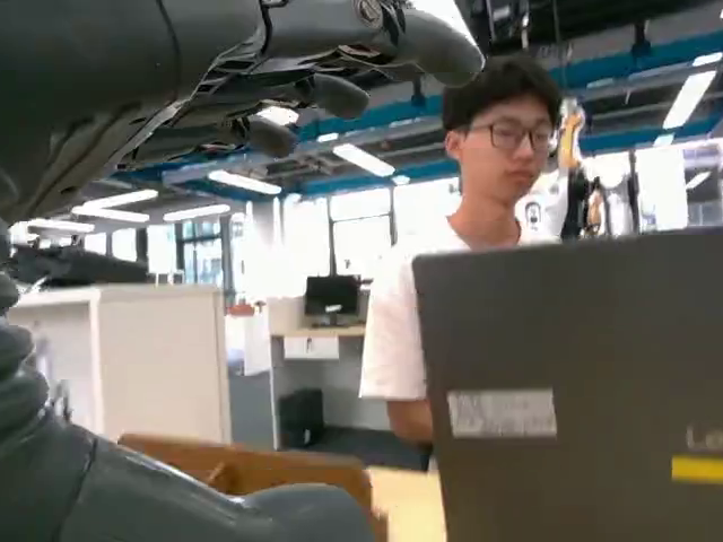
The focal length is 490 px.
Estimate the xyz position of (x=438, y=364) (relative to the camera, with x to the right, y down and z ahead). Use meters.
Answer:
(0.050, 0.061, 0.321)

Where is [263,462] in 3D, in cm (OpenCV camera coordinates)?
(-5.9, 11.5, 29.1)

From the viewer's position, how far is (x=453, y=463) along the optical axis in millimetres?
328

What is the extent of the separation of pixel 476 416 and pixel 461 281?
3.48 inches

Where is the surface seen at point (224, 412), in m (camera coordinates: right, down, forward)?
(-0.187, 0.193, 0.661)

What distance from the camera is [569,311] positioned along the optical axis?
0.967ft

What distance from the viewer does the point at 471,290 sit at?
0.308 meters

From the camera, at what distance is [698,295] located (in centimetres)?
27.6

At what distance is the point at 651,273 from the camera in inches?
11.09

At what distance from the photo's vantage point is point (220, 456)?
0.976 feet

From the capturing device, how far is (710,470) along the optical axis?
0.283 meters

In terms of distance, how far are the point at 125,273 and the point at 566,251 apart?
1.910 ft

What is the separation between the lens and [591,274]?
290 mm

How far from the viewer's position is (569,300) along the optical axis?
0.294 meters
